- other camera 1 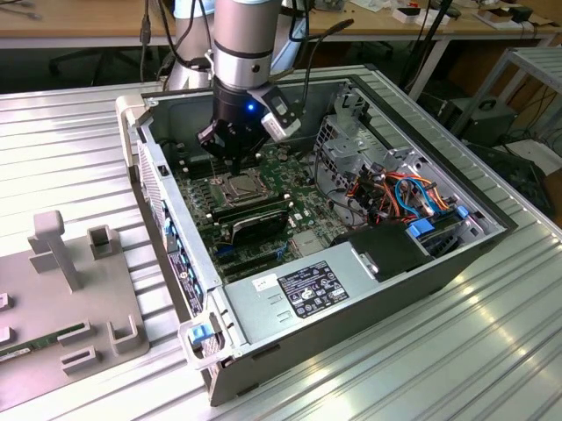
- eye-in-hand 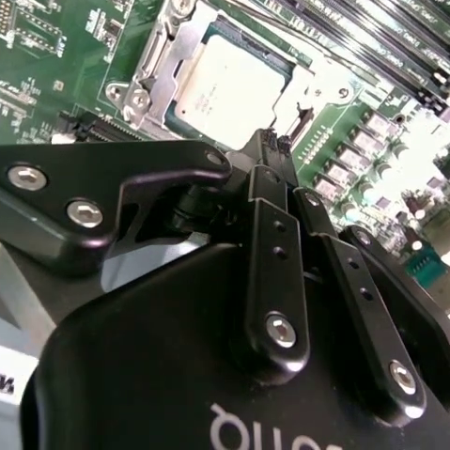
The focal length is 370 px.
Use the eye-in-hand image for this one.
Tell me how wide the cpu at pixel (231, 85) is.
43 millimetres
